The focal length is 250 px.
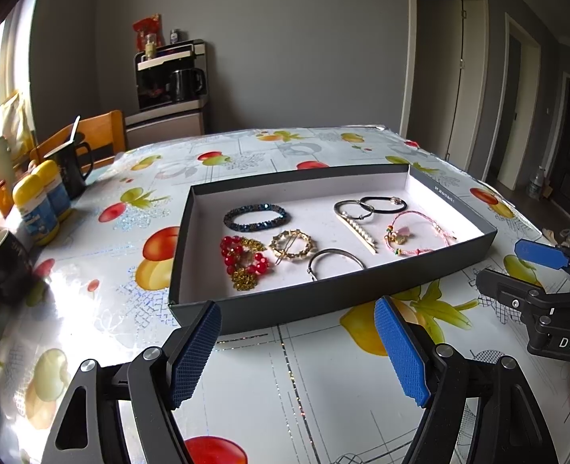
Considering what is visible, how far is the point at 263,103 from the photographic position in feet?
4.25

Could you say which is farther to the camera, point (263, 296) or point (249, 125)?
point (249, 125)

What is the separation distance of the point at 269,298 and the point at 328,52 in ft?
5.01

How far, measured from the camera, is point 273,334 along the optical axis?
0.535 feet

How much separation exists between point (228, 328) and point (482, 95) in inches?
97.47

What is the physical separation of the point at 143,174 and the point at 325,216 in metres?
0.38

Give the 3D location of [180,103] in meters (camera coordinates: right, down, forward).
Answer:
(-0.476, -0.578, 0.926)

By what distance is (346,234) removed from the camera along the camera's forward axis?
247 millimetres

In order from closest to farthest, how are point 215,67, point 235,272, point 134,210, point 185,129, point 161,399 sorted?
point 161,399 → point 235,272 → point 134,210 → point 185,129 → point 215,67

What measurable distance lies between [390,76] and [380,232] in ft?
5.21

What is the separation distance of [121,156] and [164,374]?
26.46 inches

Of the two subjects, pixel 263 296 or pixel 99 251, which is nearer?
pixel 263 296

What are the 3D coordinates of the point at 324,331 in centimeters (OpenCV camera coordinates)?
(2.8, 7.1, 16.3)

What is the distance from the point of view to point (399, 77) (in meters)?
1.30

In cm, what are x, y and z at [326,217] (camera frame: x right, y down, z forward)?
(4.7, -1.6, 27.2)

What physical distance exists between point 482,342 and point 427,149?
7.848ft

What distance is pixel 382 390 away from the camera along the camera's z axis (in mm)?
122

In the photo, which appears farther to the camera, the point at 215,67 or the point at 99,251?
the point at 215,67

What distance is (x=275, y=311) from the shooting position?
0.512 feet

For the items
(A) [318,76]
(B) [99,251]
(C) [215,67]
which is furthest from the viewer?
(A) [318,76]

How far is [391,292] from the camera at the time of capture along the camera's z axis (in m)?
0.18

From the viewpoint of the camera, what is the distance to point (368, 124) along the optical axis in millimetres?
1477

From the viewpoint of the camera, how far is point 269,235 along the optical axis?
250mm
